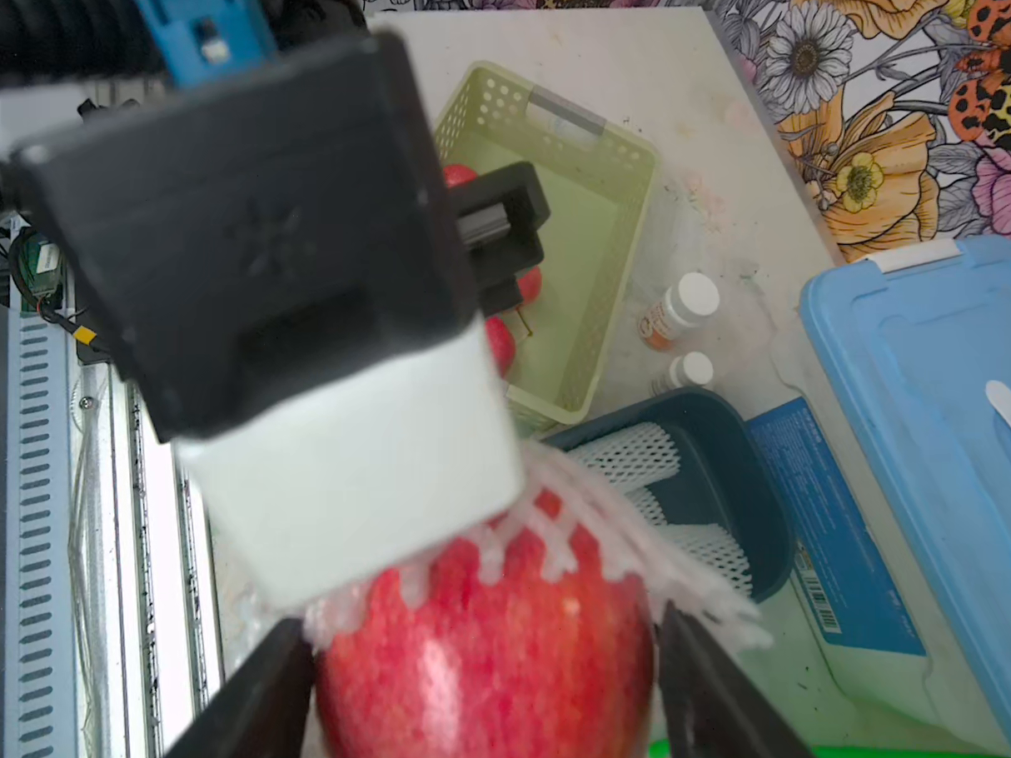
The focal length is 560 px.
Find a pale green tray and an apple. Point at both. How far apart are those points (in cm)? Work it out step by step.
Pale green tray: pixel (505, 122), depth ~ 59.1 cm
Apple: pixel (489, 690), depth ~ 7.7 cm
Gap across the image ~ 24.3 cm
Depth gap = 59.1 - 7.7 = 51.4 cm
Total distance = sqrt(gap across the image**2 + depth gap**2) = sqrt(24.3**2 + 51.4**2) = 56.9 cm
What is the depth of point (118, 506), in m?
0.421
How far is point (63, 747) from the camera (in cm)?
36.4
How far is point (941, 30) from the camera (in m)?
0.567
